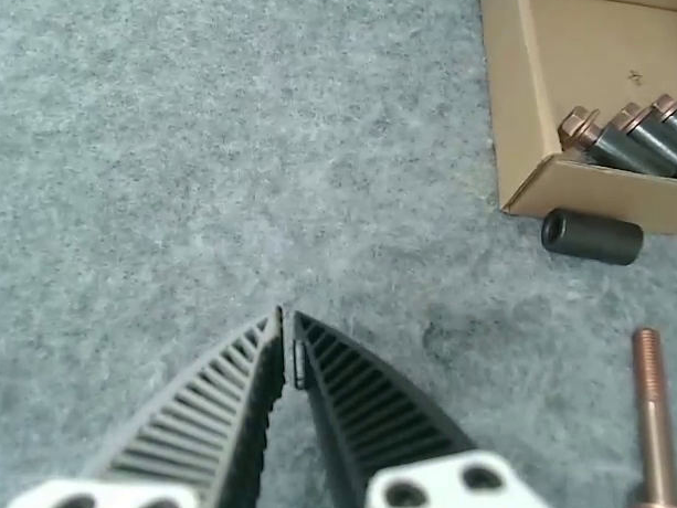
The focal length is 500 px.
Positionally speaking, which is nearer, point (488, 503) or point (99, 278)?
point (488, 503)

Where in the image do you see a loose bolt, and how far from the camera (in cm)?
(652,412), 16.7 cm

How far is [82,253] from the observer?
177 mm

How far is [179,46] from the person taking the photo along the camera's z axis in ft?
0.748

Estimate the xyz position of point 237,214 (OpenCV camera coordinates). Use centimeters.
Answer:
(-3.9, -1.5, 19.1)

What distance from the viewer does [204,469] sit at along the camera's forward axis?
7.8cm

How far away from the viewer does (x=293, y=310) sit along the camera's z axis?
17.5 centimetres

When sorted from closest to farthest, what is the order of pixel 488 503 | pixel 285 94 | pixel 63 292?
pixel 488 503 → pixel 63 292 → pixel 285 94

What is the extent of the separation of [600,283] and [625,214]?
3.0 centimetres

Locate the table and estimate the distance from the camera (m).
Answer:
(155, 124), 0.207 m

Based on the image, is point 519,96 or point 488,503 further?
point 519,96

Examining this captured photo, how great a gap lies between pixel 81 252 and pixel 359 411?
0.429 ft

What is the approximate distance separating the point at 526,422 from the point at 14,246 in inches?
7.31

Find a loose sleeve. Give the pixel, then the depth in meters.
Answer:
(590, 236), 0.191 meters

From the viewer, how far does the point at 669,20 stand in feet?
0.873

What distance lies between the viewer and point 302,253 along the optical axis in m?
0.186

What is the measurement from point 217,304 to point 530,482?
0.118 meters

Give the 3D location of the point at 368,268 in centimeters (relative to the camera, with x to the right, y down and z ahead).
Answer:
(1.1, 0.6, 18.6)

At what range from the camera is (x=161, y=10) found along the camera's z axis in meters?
0.238

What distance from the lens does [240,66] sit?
0.743 feet
